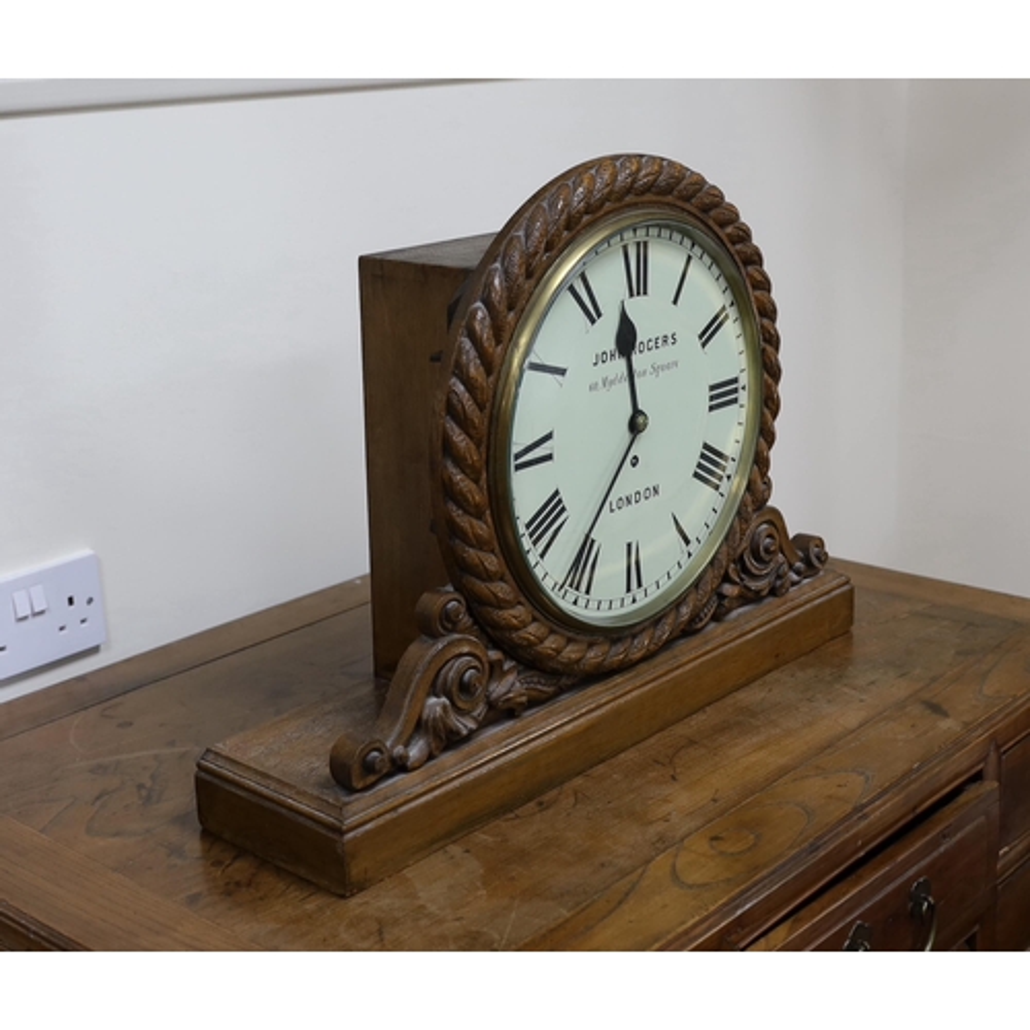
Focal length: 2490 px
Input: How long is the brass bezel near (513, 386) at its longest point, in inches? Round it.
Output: Around 13 inches
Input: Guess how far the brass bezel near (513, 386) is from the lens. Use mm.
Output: Around 1833 millimeters
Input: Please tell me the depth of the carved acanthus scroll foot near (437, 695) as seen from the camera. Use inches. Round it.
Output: Around 73 inches
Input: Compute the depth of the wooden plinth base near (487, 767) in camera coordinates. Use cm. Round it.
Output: Around 186 centimeters
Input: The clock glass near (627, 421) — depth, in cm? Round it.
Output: Around 195 centimeters
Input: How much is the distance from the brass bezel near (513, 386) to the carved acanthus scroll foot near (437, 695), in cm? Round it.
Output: Around 23 centimeters
